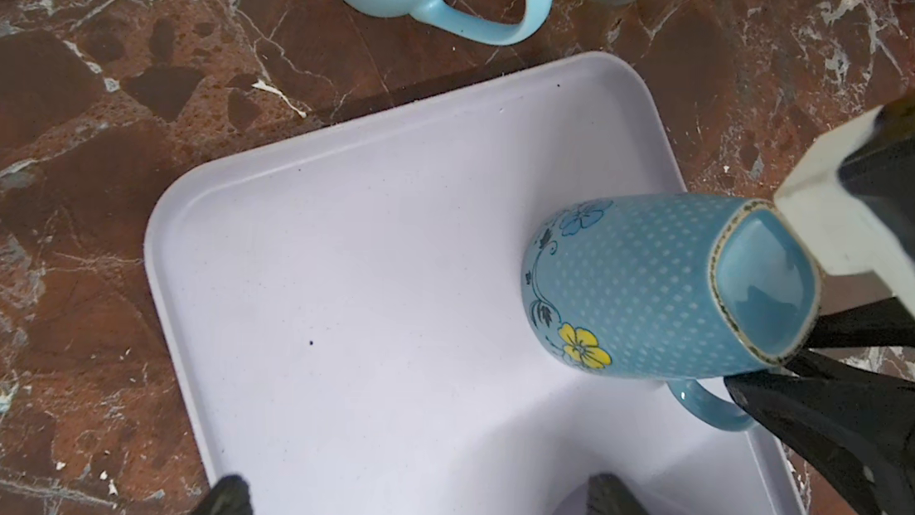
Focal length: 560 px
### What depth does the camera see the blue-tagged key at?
I don't see any blue-tagged key in this image.

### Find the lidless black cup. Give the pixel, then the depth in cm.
This image doesn't seem to have a lidless black cup in it.

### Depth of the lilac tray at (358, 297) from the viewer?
Estimated at 25.5 centimeters.

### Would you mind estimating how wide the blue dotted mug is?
roughly 7.7 centimeters

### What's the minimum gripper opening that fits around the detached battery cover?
I can't spot any detached battery cover.

